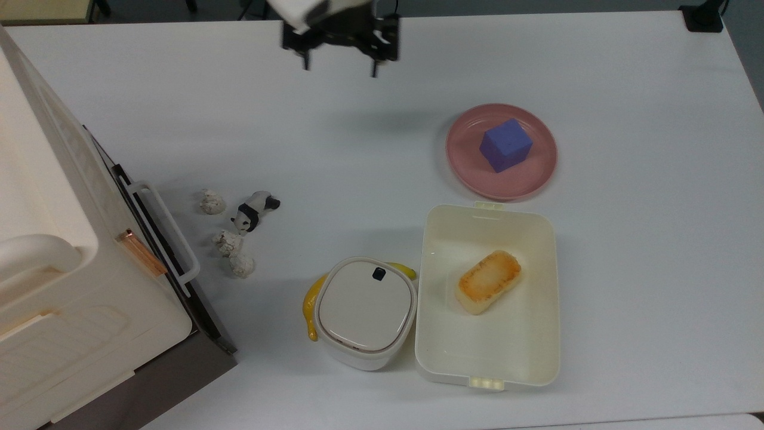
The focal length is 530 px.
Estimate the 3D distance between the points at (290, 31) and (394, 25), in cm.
12.9
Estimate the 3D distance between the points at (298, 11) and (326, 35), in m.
0.119
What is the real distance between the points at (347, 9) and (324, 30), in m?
0.046
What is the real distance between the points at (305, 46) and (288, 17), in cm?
15.1
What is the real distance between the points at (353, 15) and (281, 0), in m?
0.092
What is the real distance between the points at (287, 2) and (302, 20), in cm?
2.3
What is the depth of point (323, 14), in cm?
58.4
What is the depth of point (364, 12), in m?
0.598
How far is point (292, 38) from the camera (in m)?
0.682
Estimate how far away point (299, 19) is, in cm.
53.6
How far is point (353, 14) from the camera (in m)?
0.585
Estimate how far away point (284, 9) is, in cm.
52.7
